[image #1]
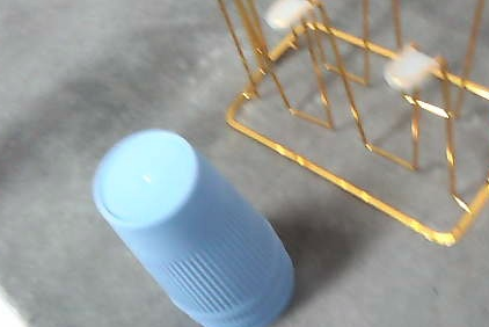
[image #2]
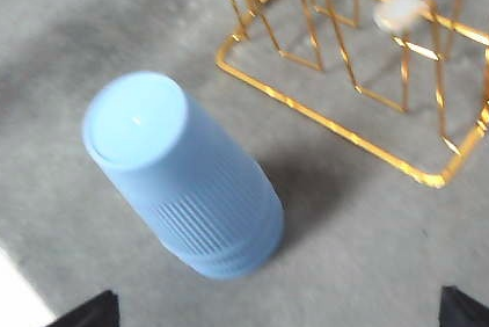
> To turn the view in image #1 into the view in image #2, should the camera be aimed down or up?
down
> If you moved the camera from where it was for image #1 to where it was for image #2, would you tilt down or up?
down
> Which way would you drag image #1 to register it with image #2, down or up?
up
